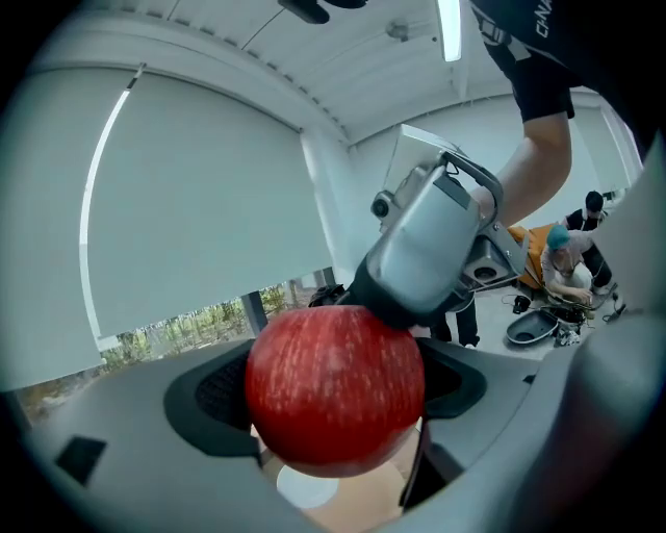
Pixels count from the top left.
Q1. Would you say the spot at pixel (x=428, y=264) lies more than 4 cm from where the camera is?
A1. Yes.

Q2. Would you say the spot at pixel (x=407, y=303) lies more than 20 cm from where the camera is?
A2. No.

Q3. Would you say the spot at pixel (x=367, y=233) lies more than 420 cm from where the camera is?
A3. No.

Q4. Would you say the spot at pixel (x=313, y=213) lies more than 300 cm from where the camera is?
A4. No.

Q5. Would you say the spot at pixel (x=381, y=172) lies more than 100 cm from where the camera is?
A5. Yes.

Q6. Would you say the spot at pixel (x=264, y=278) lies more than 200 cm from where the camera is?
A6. No.

